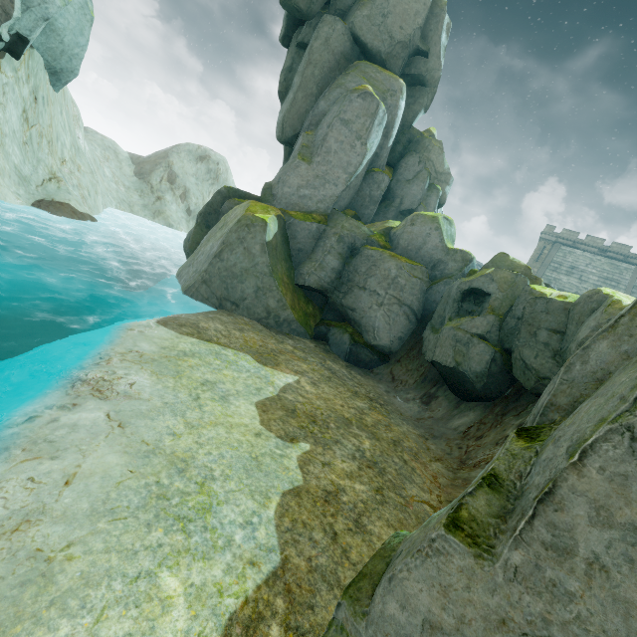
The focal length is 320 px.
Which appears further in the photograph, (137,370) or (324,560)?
(137,370)

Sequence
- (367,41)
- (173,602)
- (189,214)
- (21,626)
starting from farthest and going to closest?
(189,214)
(367,41)
(173,602)
(21,626)

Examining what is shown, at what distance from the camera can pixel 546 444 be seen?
220 cm

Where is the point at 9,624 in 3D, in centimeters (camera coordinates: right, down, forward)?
(-284, 282, 293)

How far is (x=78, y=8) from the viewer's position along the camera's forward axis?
20828 millimetres

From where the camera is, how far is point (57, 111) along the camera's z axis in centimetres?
2309

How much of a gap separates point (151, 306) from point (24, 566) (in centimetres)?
1668

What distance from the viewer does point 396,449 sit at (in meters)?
9.52

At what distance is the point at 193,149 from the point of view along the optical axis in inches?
1966

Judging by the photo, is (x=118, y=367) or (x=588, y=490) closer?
(x=588, y=490)

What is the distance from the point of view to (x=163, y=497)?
4766mm

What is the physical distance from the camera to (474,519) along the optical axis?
223 centimetres

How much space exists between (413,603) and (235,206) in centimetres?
1946

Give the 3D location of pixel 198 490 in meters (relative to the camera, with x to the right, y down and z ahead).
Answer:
(-1.94, 2.78, 5.15)

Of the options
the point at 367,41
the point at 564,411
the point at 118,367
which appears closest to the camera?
the point at 564,411

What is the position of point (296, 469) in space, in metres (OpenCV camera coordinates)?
(-0.47, 3.16, 6.68)

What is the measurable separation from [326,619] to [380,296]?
1317 cm

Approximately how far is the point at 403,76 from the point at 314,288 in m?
16.7

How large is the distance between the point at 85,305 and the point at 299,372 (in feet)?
50.4

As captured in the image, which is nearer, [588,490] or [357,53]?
[588,490]

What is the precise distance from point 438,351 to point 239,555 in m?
10.4

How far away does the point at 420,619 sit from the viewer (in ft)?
7.16

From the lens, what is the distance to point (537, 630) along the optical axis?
69.4 inches
